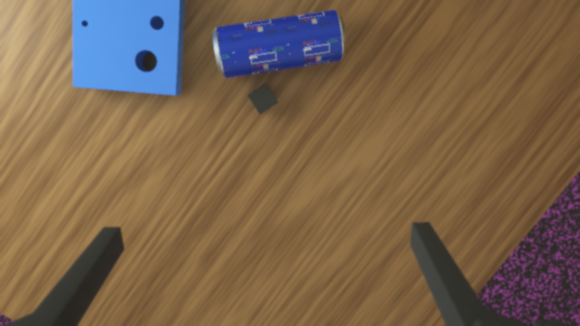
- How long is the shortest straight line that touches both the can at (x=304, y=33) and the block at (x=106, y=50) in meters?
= 0.034
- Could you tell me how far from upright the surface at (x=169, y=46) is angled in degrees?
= 90
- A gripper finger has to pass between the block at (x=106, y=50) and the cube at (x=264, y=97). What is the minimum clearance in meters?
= 0.074
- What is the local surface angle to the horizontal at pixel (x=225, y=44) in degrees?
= 12
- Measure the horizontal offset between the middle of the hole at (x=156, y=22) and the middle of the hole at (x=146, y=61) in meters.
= 0.040
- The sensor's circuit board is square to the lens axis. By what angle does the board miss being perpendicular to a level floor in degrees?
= 78
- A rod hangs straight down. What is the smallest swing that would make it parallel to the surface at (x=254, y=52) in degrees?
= 78
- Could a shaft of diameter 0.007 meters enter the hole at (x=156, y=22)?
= yes
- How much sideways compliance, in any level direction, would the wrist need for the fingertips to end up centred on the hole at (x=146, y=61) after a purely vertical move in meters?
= 0.135
